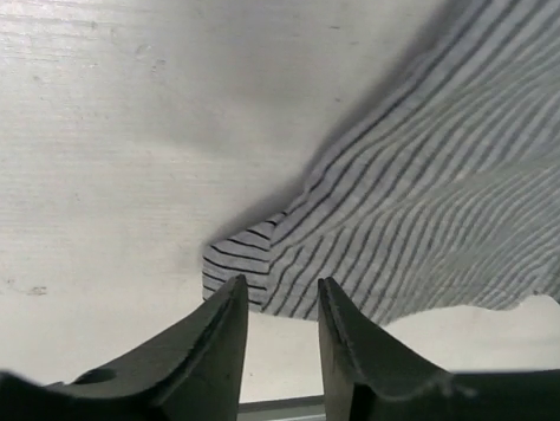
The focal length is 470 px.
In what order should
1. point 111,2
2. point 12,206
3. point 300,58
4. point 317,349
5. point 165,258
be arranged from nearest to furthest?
1. point 111,2
2. point 300,58
3. point 12,206
4. point 165,258
5. point 317,349

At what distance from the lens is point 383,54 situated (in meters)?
0.16

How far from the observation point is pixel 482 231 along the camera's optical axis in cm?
23.1

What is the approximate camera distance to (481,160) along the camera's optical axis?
196 mm

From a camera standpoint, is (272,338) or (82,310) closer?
(82,310)

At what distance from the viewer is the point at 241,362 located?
130mm

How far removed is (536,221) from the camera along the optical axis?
0.23 meters

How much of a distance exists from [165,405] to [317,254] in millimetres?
161

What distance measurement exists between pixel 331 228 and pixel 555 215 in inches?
4.74

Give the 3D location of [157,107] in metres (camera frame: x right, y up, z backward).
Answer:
(-0.041, 0.035, -0.162)

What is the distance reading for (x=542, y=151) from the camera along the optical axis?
0.20m

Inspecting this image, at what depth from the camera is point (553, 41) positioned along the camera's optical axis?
0.535 ft

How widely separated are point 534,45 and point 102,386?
17.3cm

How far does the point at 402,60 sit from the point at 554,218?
0.13 m

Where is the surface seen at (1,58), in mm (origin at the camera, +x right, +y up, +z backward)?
(-83, 45, -143)

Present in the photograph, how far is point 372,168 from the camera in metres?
0.19

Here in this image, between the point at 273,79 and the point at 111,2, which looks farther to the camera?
the point at 273,79

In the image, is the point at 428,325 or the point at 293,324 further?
the point at 428,325

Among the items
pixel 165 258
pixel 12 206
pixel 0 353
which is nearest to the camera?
pixel 12 206

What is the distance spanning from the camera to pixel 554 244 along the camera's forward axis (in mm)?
245

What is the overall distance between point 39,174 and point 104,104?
0.129 feet

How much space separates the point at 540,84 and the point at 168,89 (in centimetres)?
13.9

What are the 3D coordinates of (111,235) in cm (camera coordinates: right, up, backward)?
(-7.1, -1.1, -19.8)
